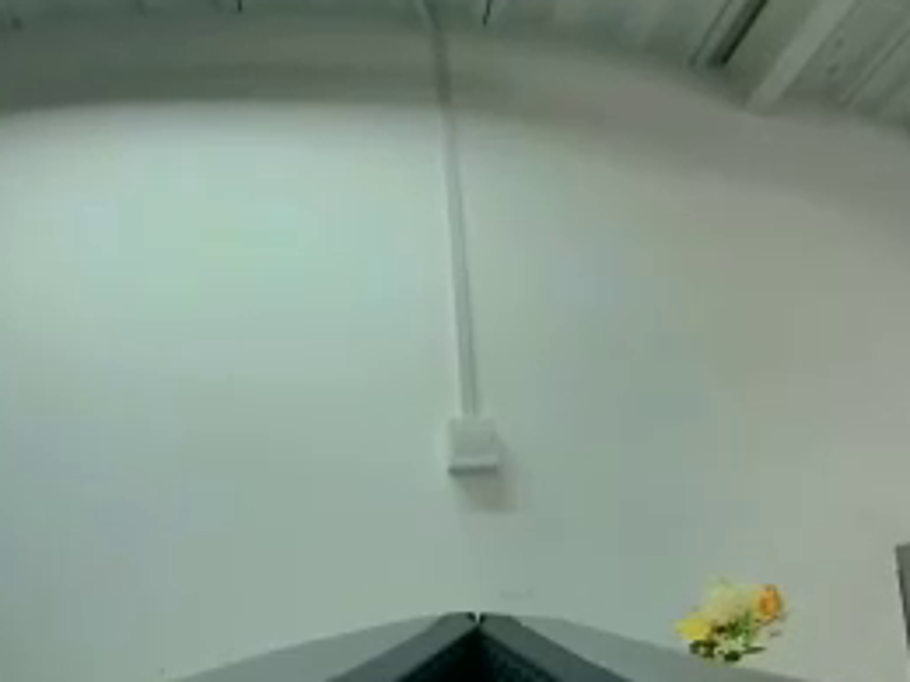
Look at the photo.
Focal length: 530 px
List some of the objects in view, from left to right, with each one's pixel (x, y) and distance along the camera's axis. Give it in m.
1. white wall socket: [474, 442]; 0.900 m
2. yellow flower bouquet: [733, 624]; 0.627 m

